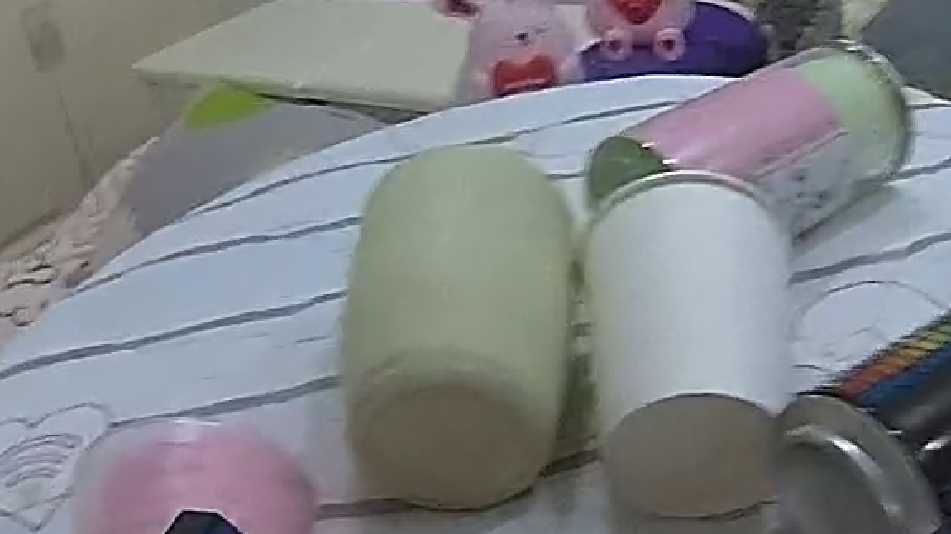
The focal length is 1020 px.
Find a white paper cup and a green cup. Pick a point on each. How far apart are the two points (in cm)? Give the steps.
White paper cup: pixel (683, 268), depth ≈ 29.6 cm
Green cup: pixel (453, 328), depth ≈ 28.6 cm
Offset across the image ≈ 6.8 cm
Depth offset = 29.6 - 28.6 = 1.0 cm
Straight-line distance = sqrt(offset across the image^2 + depth offset^2) = sqrt(6.8^2 + 1.0^2) = 6.9 cm
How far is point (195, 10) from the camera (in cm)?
213.4
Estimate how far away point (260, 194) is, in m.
0.519
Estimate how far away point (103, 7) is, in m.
1.938
